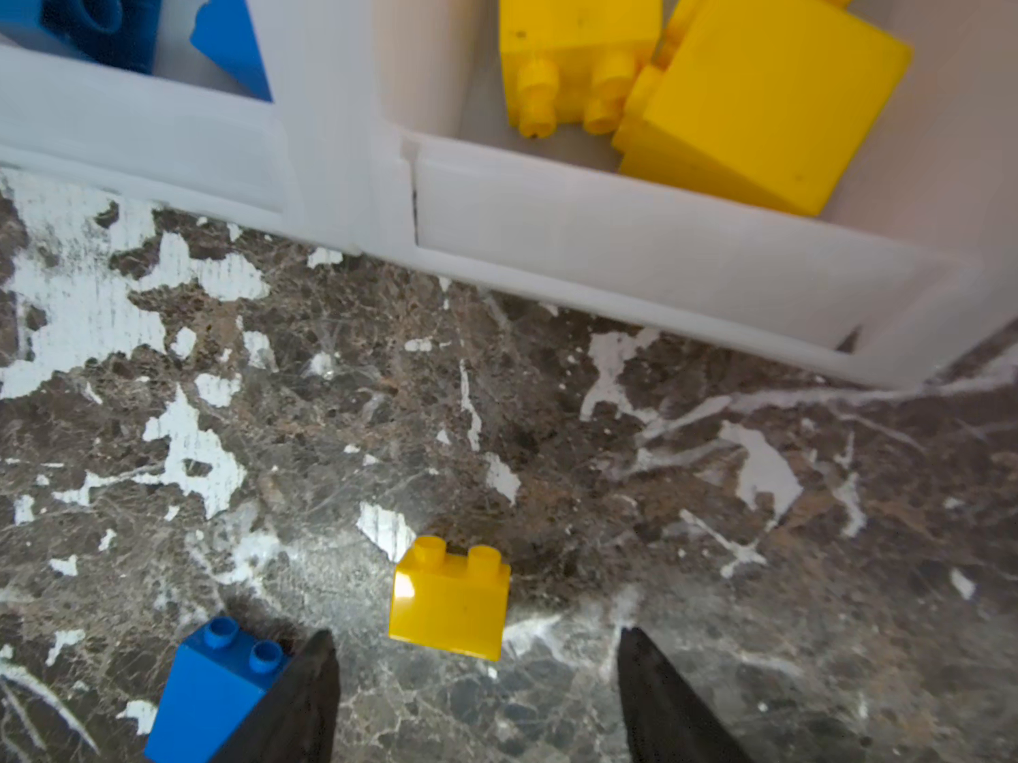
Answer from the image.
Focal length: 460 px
> Direction check: does moving the blue lego located at [227, 667] to the yellow lego located at [449, 590] mean going left or right in the image?
1) left 2) right
2) right
> Along the horizontal axis of the image, is the blue brick located at [222, 37] left or right of the yellow lego located at [449, 590]?
1) left 2) right
1) left
> Judging by depth from the camera, is the blue lego located at [227, 667] closer or farther than the yellow brick located at [745, 125]?
1) farther 2) closer
1) farther
> Express, in the camera's frame, the shift needed to bring the yellow brick located at [745, 125] to the location of the yellow lego located at [449, 590]: left/right, up/down, forward/back.
1) left by 59 millimetres, then down by 98 millimetres, then forward by 36 millimetres 2) left by 59 millimetres, then up by 98 millimetres, then forward by 36 millimetres 3) right by 59 millimetres, then down by 98 millimetres, then forward by 36 millimetres 4) right by 59 millimetres, then up by 98 millimetres, then forward by 36 millimetres
1) left by 59 millimetres, then down by 98 millimetres, then forward by 36 millimetres
> Given a maximum jaw aperture of 20 millimetres, is the yellow lego located at [449, 590] narrow enough to be grasped between the jaws?
1) Yes 2) No
2) No
> To head to the yellow brick located at [745, 125], should the blue lego located at [227, 667] move down or up in the image?
1) up 2) down
1) up
> Hey, in this wrist-cam shot, is the blue lego located at [227, 667] down or up from the blue brick located at [222, 37]?
1) down 2) up
1) down
